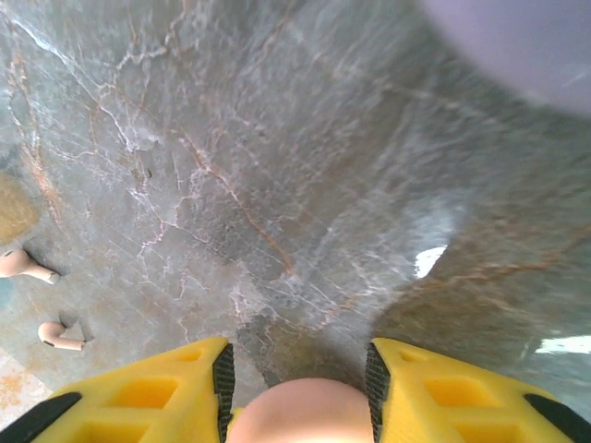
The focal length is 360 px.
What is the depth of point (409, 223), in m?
0.067
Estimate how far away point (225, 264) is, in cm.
10.4
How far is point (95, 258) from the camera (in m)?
0.149
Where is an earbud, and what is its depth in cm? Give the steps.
Pixel: (50, 331)
Edge pixels: (39, 328), (84, 343)
Size in pixels = √((84 − 39)² + (343 − 328)²) = 47 px
True size ≈ 3.1 cm
Depth = focal length × true size ÷ size in pixels = 360 × 3.1 ÷ 47 = 23.7 cm
